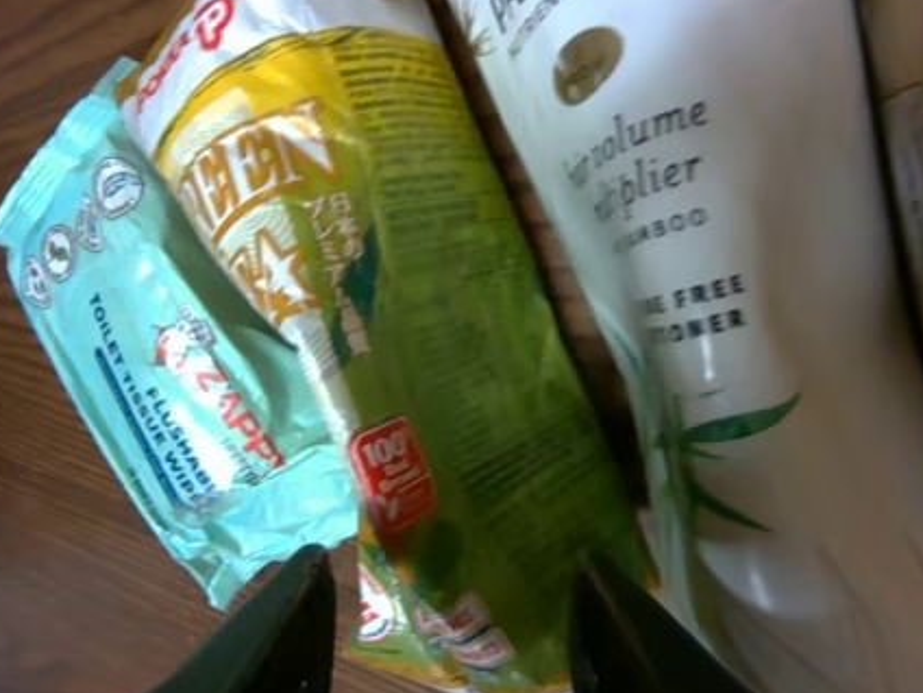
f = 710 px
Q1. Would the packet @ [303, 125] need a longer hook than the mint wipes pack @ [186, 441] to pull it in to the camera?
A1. no

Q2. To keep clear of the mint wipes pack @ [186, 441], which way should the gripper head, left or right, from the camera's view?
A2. right

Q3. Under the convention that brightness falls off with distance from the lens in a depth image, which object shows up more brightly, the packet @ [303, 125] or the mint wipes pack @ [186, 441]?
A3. the packet

